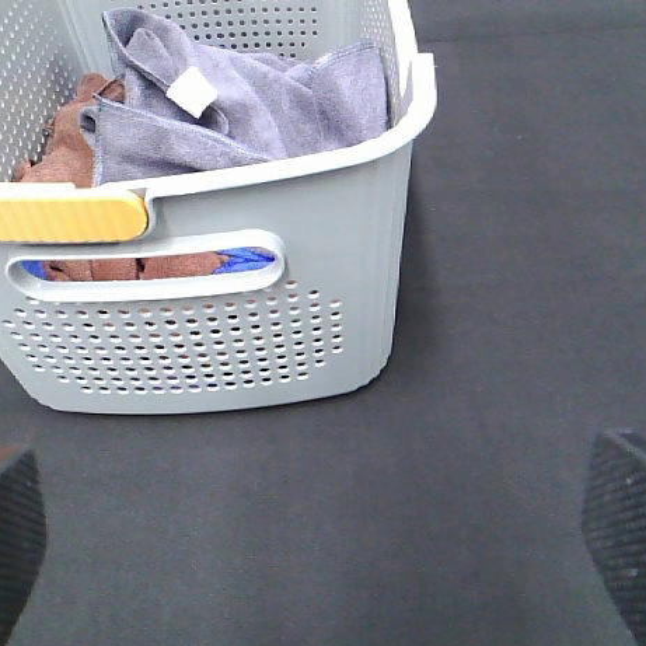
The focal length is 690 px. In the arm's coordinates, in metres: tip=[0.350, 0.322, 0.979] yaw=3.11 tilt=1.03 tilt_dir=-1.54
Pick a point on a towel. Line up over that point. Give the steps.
Towel: pixel (271, 104)
Where the gripper would land: below the image
Offset right in the image ≈ -0.040 m
Offset up in the image ≈ 0.354 m
Image right, in the arm's axes = (cos(yaw), sin(yaw)) = (cos(3.11), sin(3.11)) = (-1.000, 0.032)
Image up, in the arm's axes = (-sin(yaw), cos(yaw)) = (-0.032, -1.000)
Move = offset right * image right + offset up * image up = -0.040 * (-1.000, 0.032) + 0.354 * (-0.032, -1.000) = (0.029, -0.355) m
Goal = tip + move = (0.350, 0.322) + (0.029, -0.355) = (0.379, -0.033) m
Length of the move = sqrt(0.029^2 + (-0.355)^2) = 0.356 m
Lined up before moving (within 0.02 m)? 0.356 >= 0.02, so no
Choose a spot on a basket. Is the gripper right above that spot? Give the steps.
Basket: pixel (201, 337)
Where the gripper would land: below the image
Offset right in the image ≈ -0.068 m
Offset up in the image ≈ 0.151 m
Image right, in the arm's axes = (cos(yaw), sin(yaw)) = (cos(3.11), sin(3.11)) = (-1.000, 0.032)
Image up, in the arm's axes = (-sin(yaw), cos(yaw)) = (-0.032, -1.000)
Move = offset right * image right + offset up * image up = -0.068 * (-1.000, 0.032) + 0.151 * (-0.032, -1.000) = (0.063, -0.153) m
Goal = tip + move = (0.350, 0.322) + (0.063, -0.153) = (0.413, 0.169) m
Length of the move = sqrt(0.063^2 + (-0.153)^2) = 0.165 m
Lined up (within 0.02 m)? 0.165 >= 0.02, so no
